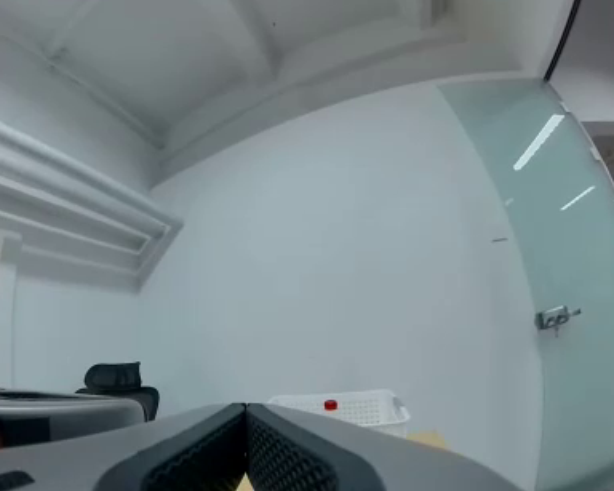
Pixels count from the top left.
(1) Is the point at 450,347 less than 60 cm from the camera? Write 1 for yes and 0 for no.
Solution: 0
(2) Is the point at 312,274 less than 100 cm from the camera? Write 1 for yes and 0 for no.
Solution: 0
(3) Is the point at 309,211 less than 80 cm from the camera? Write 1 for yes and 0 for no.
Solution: 0
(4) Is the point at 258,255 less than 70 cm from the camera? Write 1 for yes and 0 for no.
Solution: 0
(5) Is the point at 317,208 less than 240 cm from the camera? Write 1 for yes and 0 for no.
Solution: 1
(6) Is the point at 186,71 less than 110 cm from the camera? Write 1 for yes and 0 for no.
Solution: 0
